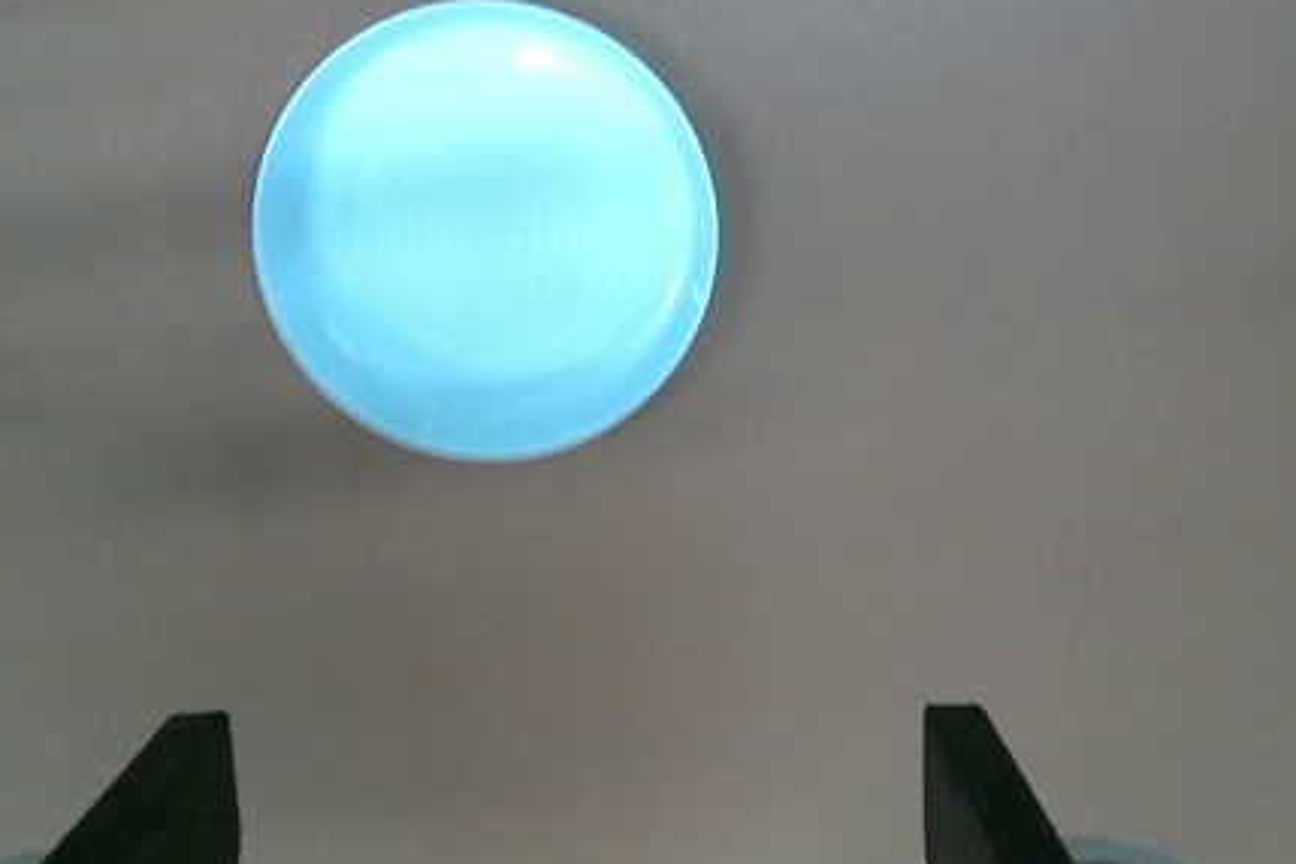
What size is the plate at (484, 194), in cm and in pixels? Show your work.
Real size ~ 18.4 cm
Edge pixels: (255, 231), (717, 231)
Size in the image = 717 - 255 = 462 px
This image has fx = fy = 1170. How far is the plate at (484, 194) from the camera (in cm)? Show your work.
Distance = focal length * real size / size in the image = 1170 * 18.4 / 462 = 46.6 cm
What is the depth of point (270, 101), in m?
0.464
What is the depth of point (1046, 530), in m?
0.510
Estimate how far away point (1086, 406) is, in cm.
49.8
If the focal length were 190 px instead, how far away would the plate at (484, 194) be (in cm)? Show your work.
Distance = focal length * real size / size in the image = 190 * 18.4 / 462 = 7.6 cm
